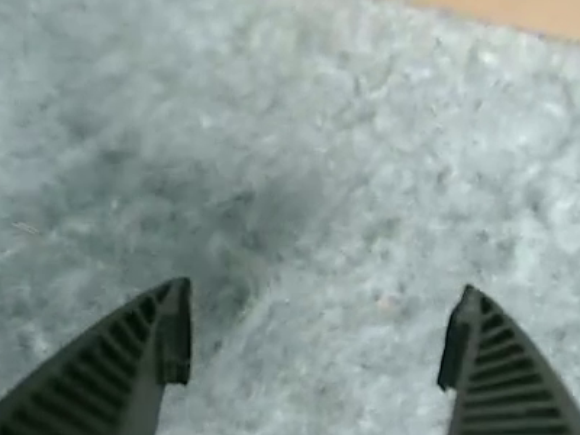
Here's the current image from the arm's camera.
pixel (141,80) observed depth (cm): 21.2
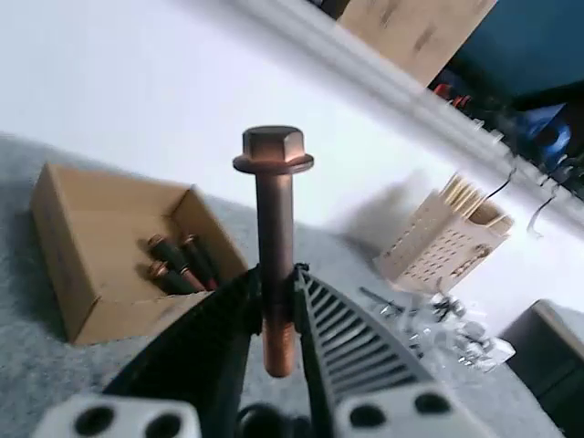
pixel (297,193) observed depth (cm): 61.7
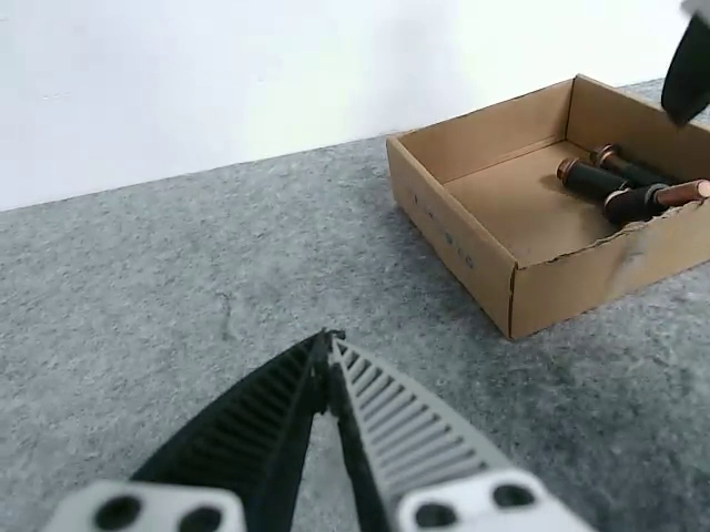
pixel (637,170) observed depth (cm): 30.9
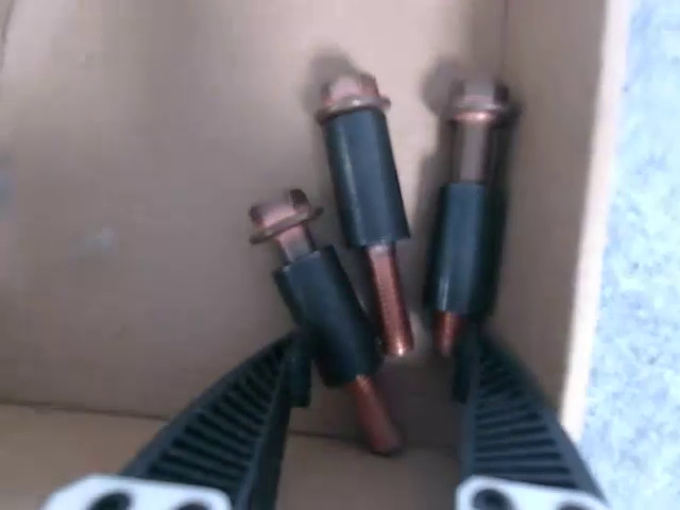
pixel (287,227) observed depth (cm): 12.3
